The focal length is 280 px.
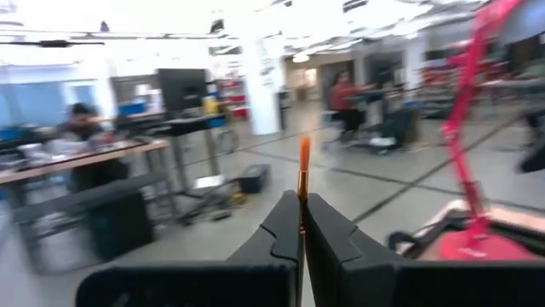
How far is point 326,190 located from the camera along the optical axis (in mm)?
3076

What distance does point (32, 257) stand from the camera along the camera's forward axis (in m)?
2.122

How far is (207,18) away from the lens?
5.360 meters

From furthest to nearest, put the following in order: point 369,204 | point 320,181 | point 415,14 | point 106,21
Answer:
1. point 415,14
2. point 106,21
3. point 320,181
4. point 369,204

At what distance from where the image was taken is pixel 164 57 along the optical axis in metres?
5.193

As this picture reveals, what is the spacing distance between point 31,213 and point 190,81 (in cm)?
171.5

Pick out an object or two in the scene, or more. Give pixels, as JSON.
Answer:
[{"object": "thin paintbrush", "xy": [303, 170]}]

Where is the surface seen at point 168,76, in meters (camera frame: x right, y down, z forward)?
(-1.020, -0.762, 2.627)

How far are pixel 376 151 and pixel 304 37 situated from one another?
3023 mm

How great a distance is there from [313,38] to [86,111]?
14.780 feet

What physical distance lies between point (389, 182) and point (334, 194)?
0.665 meters

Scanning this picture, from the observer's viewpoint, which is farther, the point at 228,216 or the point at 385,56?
the point at 385,56

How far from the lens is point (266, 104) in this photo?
5988mm

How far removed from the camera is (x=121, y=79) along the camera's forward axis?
15.719ft

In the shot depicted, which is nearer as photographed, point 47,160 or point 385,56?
point 47,160

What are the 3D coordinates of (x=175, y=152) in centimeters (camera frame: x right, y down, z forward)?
(-109.5, -4.3, 304.6)

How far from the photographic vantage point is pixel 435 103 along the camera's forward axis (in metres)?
5.634

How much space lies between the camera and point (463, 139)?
4.141 metres
